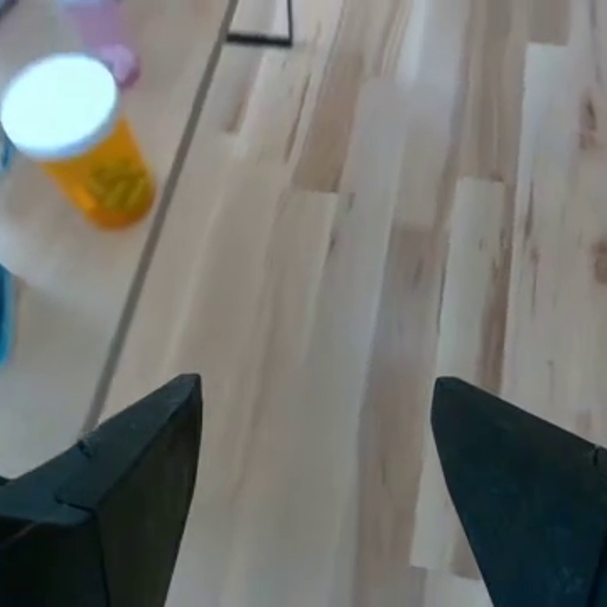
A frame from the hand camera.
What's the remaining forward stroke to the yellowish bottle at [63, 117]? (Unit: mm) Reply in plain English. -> 120 mm along the approach axis.
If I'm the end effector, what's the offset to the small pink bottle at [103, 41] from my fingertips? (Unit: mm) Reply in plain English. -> To get to the small pink bottle at [103, 41]: 103 mm to the left, 90 mm up and 220 mm forward.
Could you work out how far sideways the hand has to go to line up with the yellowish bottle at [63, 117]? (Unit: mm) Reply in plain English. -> Just about 92 mm to the left.
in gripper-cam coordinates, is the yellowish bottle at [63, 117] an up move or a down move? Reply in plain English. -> Up, toward the yellowish bottle at [63, 117].
